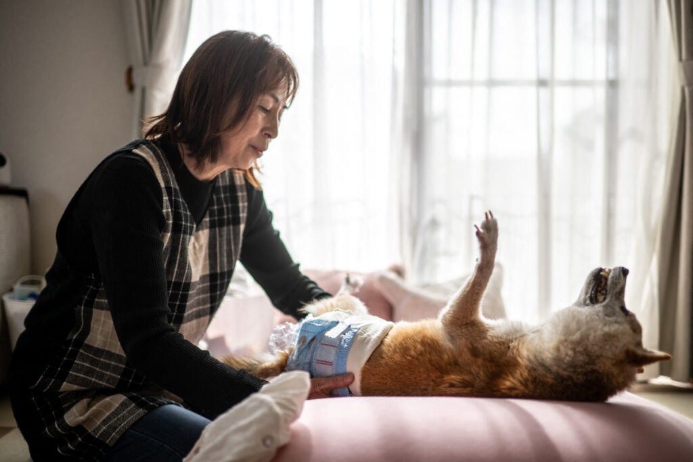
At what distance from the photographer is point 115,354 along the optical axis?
42.0 inches

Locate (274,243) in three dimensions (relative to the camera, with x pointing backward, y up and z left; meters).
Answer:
(-1.52, -0.04, 0.22)

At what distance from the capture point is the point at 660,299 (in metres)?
2.43

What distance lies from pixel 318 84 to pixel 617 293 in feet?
6.18

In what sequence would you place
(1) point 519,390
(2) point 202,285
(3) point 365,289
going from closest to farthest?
(1) point 519,390 → (2) point 202,285 → (3) point 365,289

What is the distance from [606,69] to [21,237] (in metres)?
2.97

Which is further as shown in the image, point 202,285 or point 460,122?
point 460,122

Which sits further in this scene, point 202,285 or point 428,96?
point 428,96

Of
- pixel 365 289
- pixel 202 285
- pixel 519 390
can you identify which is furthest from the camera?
pixel 365 289

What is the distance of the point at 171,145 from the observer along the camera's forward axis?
46.9 inches

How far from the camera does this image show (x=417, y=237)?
2.54 meters

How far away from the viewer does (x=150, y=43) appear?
8.04 ft

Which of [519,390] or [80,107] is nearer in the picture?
[519,390]

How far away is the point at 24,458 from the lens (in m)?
1.51

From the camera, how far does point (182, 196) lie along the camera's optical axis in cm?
118

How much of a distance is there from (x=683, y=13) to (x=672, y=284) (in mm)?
1291

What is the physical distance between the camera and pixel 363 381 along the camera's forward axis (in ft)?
3.12

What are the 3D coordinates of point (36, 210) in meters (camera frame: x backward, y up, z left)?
(-2.56, 0.11, 1.61)

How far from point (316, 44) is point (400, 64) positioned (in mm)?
432

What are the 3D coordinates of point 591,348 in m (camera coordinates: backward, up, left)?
(-0.85, -0.20, -0.42)

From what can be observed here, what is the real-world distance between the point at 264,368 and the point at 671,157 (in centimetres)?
228

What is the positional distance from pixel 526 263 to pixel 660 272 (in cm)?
63

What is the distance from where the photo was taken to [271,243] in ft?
4.96
